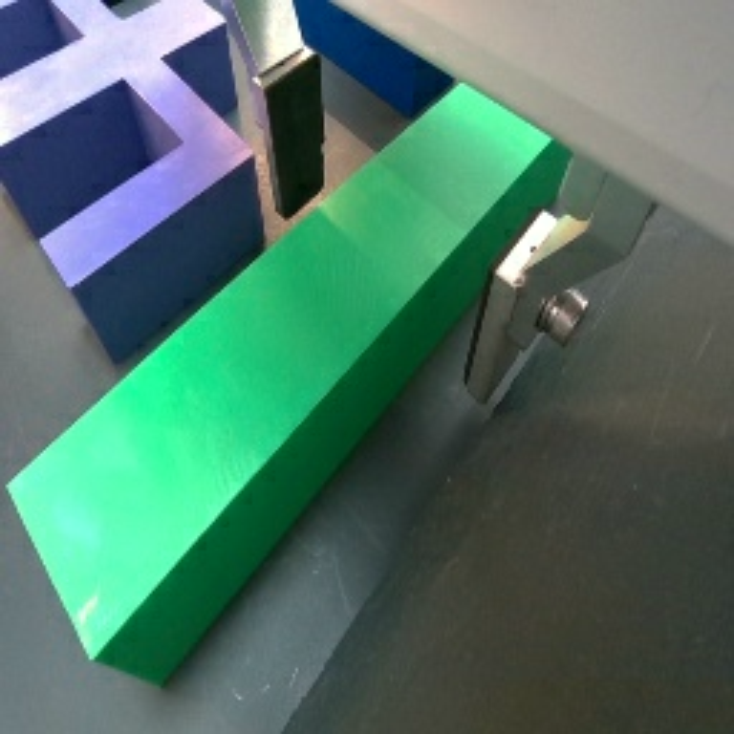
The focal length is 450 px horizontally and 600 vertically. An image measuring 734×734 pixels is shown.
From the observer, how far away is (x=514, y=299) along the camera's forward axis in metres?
0.111

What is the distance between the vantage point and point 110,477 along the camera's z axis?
9.6cm

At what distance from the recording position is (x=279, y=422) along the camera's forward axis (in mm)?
103

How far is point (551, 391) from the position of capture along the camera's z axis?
0.125m

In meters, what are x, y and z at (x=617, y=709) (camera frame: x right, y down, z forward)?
(0.038, 0.037, 0.064)

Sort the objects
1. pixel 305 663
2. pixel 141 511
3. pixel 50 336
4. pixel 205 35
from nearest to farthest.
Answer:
pixel 141 511, pixel 305 663, pixel 50 336, pixel 205 35

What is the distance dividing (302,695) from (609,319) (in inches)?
4.54

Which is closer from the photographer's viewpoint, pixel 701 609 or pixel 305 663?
pixel 701 609

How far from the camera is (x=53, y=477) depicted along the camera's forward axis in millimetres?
96

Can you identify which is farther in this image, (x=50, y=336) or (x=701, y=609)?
(x=50, y=336)

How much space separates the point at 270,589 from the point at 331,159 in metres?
0.139

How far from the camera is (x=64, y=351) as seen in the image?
0.154 meters

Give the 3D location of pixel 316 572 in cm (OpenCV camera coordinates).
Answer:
(-1.2, 4.3, 12.4)

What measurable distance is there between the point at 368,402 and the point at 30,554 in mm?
101

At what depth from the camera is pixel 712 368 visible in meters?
0.096

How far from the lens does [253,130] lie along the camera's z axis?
0.681 ft

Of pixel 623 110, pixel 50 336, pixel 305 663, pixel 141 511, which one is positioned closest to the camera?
pixel 623 110

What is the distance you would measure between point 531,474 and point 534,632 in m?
0.033

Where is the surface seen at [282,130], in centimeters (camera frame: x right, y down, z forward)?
(-2.5, -5.8, 14.7)

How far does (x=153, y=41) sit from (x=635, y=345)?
19.6cm

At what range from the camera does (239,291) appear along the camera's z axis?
0.119m

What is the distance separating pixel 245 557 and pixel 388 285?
6.5 centimetres

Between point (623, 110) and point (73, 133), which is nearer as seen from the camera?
point (623, 110)
